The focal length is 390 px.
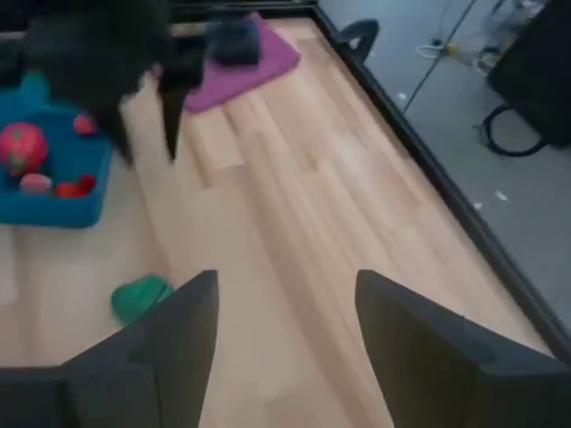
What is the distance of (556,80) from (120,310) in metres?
2.500

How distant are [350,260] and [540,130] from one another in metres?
2.263

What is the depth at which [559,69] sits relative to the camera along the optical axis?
82.13 inches

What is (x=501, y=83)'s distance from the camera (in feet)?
7.696

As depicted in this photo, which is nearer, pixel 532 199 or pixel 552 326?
pixel 552 326

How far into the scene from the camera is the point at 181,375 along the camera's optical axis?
0.222 ft

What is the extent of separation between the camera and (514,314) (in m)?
0.487

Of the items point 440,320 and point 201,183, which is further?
point 201,183

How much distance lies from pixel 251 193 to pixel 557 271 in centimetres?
177.2

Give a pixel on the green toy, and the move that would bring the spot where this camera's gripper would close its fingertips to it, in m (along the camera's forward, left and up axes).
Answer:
[143,299], offset (0.226, 0.130, -0.057)

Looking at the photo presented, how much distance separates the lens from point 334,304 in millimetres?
427

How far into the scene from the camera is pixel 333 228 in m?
0.481

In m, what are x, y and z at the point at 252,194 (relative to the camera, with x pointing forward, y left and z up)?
(0.476, 0.041, 0.024)

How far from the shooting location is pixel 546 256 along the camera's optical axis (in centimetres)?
177.3

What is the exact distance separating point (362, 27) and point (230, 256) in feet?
1.616

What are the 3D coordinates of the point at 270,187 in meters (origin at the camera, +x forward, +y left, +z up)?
(0.488, 0.020, 0.034)

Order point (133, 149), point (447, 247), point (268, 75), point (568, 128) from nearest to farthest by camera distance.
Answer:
point (133, 149) → point (447, 247) → point (268, 75) → point (568, 128)

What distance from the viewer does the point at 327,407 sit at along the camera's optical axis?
37.0 cm
